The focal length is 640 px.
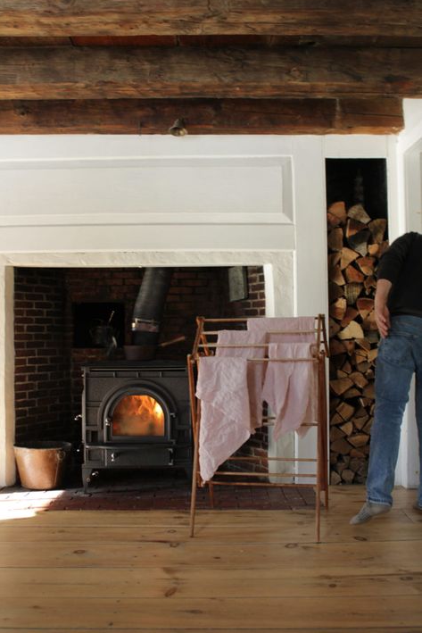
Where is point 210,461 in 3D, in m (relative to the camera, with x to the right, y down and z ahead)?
(0.00, 0.71, 3.13)

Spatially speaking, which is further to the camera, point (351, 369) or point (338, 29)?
point (351, 369)

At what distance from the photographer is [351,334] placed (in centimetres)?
409

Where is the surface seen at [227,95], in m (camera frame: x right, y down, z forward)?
(0.10, -1.26, 3.65)

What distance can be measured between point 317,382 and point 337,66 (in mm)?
1705

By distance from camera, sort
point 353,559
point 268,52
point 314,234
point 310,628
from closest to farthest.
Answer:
point 310,628 → point 353,559 → point 268,52 → point 314,234

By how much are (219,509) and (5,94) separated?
8.58ft

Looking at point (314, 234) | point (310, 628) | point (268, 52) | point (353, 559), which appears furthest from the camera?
point (314, 234)

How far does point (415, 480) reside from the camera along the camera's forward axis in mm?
3985

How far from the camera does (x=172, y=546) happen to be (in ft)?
9.76

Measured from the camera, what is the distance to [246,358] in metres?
3.17

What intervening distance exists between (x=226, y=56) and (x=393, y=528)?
8.57 ft

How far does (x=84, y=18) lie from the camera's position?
9.30ft

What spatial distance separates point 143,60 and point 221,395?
6.04 ft

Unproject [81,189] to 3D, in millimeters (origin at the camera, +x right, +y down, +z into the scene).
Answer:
(-826, -809, 4066)

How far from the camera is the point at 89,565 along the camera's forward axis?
274cm

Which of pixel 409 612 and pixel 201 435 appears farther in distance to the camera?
pixel 201 435

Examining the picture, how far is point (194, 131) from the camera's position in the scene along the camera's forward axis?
4023 millimetres

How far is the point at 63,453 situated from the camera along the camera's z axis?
162 inches

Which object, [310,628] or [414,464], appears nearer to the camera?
[310,628]

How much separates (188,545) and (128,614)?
2.49 feet

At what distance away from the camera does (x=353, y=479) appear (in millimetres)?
4102

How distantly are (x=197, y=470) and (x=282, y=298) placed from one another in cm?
132
